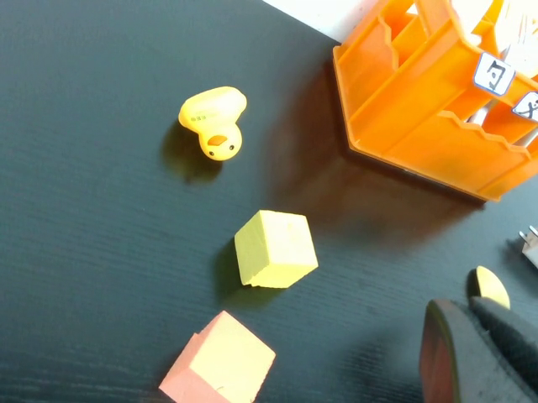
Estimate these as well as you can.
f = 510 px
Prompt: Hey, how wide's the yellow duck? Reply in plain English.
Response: The breadth of the yellow duck is about 4.2 centimeters.

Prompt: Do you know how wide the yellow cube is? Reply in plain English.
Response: The width across the yellow cube works out to 4.9 centimeters.

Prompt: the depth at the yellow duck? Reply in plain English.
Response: The distance from the camera to the yellow duck is 34.1 centimeters.

